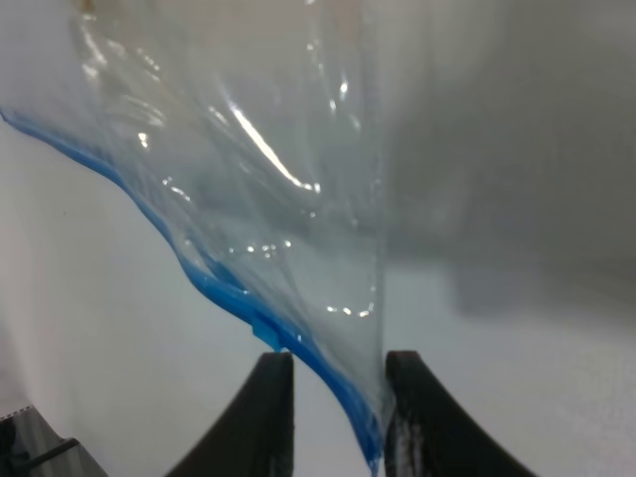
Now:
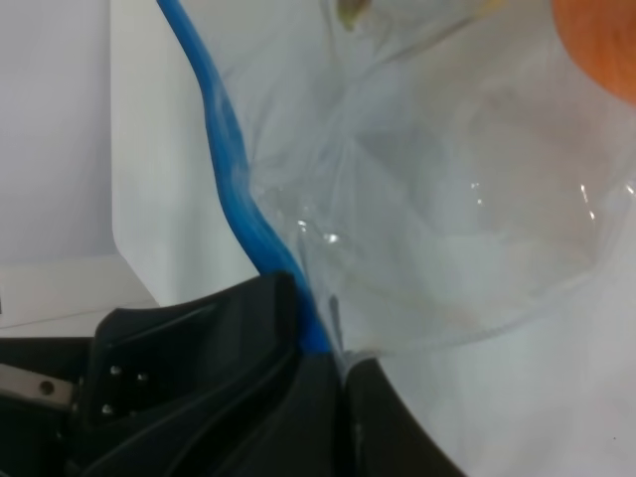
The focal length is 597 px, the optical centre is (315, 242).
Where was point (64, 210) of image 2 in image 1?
out of view
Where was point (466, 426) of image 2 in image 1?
[177, 354]
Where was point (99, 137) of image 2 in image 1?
out of view
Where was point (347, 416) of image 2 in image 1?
on the gripper
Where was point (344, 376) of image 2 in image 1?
on the gripper
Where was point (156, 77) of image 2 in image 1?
out of view
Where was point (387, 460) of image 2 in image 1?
on the gripper
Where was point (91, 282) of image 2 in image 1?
out of view
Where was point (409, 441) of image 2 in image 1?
on the gripper
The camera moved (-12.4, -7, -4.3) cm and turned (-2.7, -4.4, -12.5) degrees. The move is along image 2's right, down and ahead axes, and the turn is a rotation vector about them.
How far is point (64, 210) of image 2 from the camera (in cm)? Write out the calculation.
In image 1: out of view, so can't triangulate
Depth by eye ≈ 79.2 cm
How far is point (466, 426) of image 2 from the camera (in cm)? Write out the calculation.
In image 1: (177, 354)
Lens distortion: small
With the camera's turn undone = (177, 354) rotated by (2.7, 4.4, 12.5) degrees = (208, 297)
Disparity in x = 208 − 466 = -258 px
Pixels from centre = 208 − 315 = -107 px
Depth = (focal length × move right − pixels from centre × move ahead) / disparity = (597 × (-12.4) − (-107) × (-4.3)) / (-258) = (-7402.8 − 460.1) / (-258) = -7862.9 / (-258) = 30.5 cm
